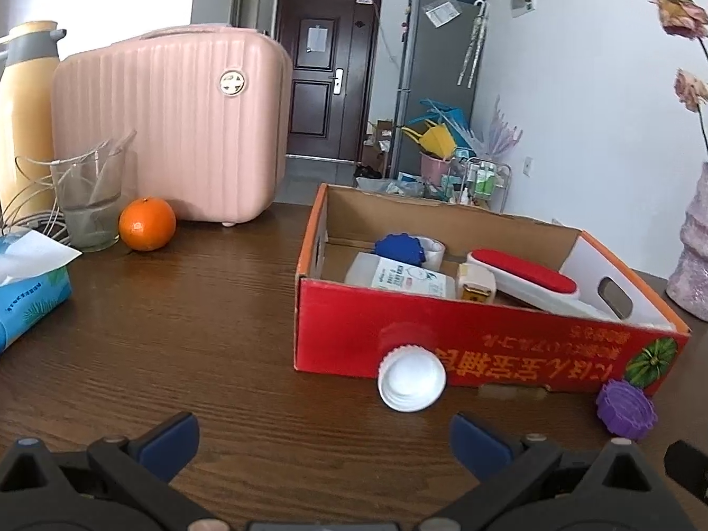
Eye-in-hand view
Give me the depth of the pink case near column 175, row 124.
Somewhere near 0.387 m.
The white flat bottle near column 403, row 278 or the red cardboard box near column 487, row 336: which one is farther away from the camera?
It's the white flat bottle.
Let me check the distance from the pink case near column 175, row 124 to the blue cap near column 400, row 249.
0.287 m or so.
What would you say the width of the white ribbed cap near column 412, row 376 is?
It measures about 0.044 m.
Compare the depth of the dark wooden table near column 202, row 347 and the yellow flask near column 23, row 118; which is closer to the camera?
The closer one is the dark wooden table.
